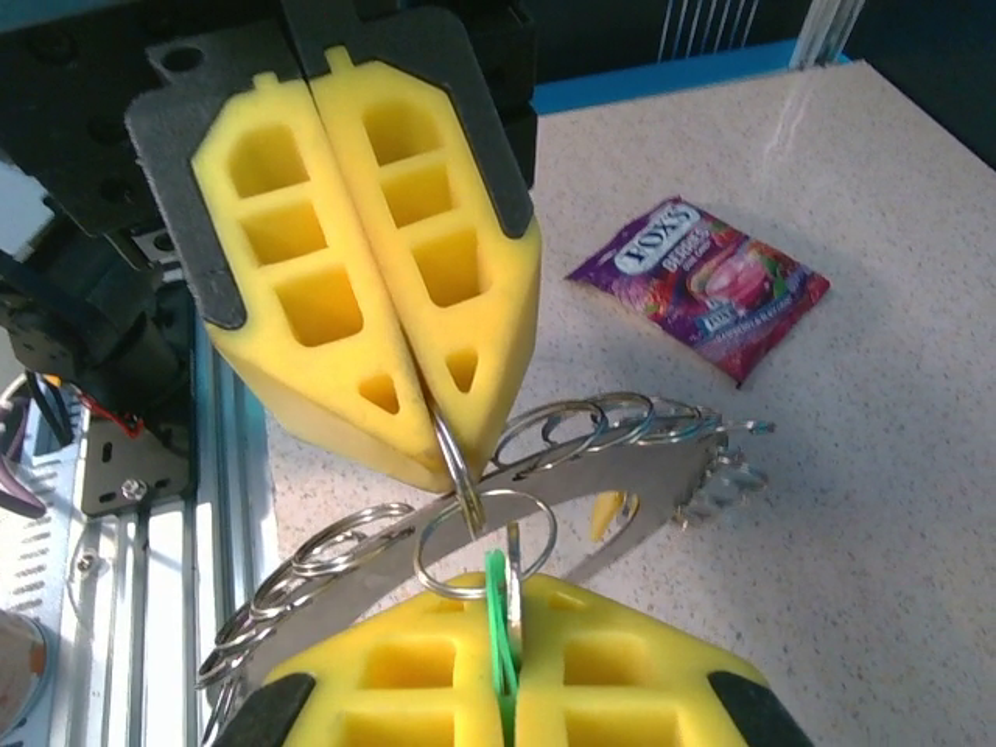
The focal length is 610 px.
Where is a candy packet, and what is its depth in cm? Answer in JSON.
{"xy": [710, 284], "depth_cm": 46.9}
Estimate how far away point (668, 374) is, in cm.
45.6
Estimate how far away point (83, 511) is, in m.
0.389
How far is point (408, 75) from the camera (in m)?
0.095
